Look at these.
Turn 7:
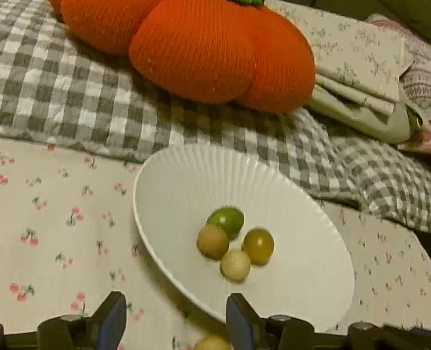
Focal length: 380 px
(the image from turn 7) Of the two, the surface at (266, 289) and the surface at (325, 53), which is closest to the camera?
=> the surface at (266, 289)
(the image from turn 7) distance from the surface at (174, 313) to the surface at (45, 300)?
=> 9.0 cm
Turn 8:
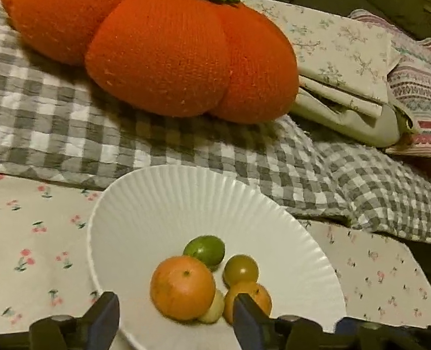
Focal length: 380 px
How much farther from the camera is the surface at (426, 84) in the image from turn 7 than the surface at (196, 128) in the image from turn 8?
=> 27.3 cm
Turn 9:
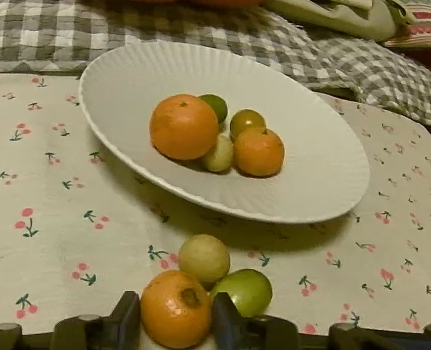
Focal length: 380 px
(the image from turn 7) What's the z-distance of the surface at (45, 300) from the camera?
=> 21.6 cm
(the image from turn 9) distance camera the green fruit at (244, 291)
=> 16.7 cm
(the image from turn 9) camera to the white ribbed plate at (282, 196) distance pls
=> 22.8 cm
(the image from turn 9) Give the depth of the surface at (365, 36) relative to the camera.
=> 56.7 cm
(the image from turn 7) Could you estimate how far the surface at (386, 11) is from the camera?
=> 92.5 cm
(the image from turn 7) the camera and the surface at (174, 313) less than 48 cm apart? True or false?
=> true
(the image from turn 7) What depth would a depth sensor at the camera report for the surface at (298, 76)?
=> 41.3 cm
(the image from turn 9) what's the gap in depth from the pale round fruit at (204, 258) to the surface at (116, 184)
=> 4.1 cm
